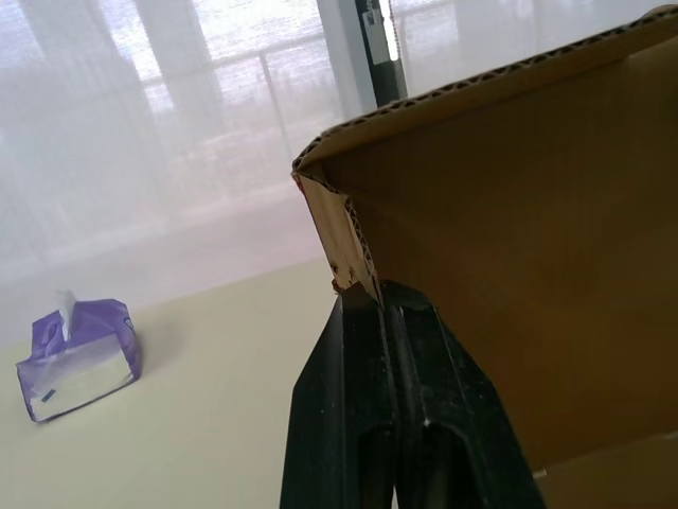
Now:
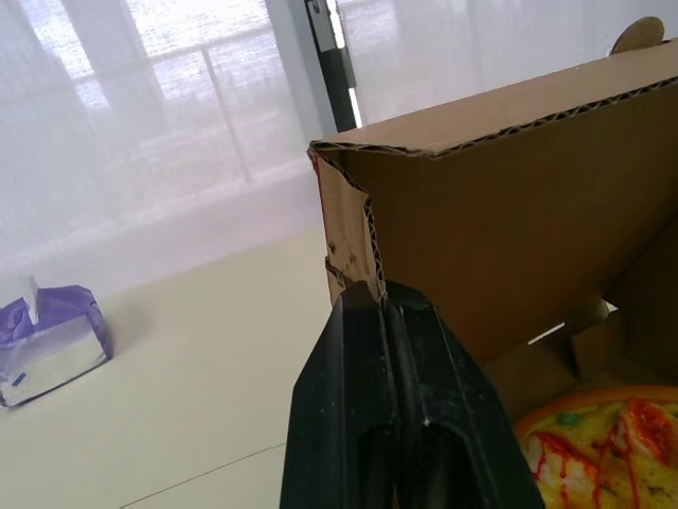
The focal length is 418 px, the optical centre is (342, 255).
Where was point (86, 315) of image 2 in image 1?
[116, 334]
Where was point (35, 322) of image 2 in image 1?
[67, 339]
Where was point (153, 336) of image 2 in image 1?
[181, 358]
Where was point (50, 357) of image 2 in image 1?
[78, 375]
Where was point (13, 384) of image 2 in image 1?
[42, 400]
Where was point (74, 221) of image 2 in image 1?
[121, 228]
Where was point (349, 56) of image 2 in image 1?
[402, 69]
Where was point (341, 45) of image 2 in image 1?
[395, 57]
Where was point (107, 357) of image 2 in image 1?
[135, 377]
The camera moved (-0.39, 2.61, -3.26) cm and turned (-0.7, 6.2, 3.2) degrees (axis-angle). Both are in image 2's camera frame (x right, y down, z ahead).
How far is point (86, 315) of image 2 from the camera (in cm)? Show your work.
Match in image 1: (116, 334)
Lens distortion: small
With the camera's turn undone = (116, 334) rotated by (0.7, -6.2, -3.2) degrees = (59, 349)
Shift in y = 349 − 315 = 34 px
Pixels from centre = 349 − 255 = 94 px
Depth = (focal length × move down − pixels from centre × move ahead) ÷ shift = (418 × 2.61 − 94 × (-3.26)) ÷ 34 = (1090.98 − (-306.44)) ÷ 34 = 1397.42 ÷ 34 = 41.1 cm
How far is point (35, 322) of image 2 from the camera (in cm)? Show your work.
Match in image 1: (67, 339)
Lens distortion: small
With the camera's turn undone = (67, 339) rotated by (0.7, -6.2, -3.2) degrees = (3, 358)
Shift in y = 358 − 322 = 36 px
Pixels from centre = 358 − 255 = 103 px
Depth = (focal length × move down − pixels from centre × move ahead) ÷ shift = (418 × 2.61 − 103 × (-3.26)) ÷ 36 = (1090.98 − (-335.78)) ÷ 36 = 1426.76 ÷ 36 = 39.6 cm
